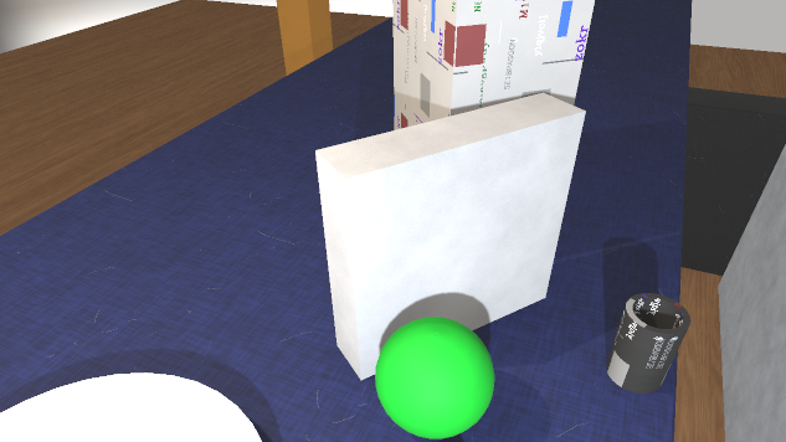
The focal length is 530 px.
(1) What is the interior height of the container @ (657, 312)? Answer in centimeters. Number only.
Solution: 4.8
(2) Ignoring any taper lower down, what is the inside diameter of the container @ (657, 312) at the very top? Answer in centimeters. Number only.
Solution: 2.8
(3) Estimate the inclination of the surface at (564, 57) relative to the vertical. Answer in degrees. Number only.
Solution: 0
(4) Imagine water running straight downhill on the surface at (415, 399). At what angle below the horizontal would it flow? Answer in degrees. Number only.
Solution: 64
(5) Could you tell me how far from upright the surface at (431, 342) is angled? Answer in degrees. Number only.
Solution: 81
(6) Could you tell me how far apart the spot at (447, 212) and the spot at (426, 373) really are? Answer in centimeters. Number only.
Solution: 9.2
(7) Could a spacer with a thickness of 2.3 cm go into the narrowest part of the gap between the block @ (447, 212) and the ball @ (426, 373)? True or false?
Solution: false
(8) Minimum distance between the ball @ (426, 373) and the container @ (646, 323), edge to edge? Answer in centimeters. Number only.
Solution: 8.6
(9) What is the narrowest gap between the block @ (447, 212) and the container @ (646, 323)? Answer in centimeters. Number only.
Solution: 6.7
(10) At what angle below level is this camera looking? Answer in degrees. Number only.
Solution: 33
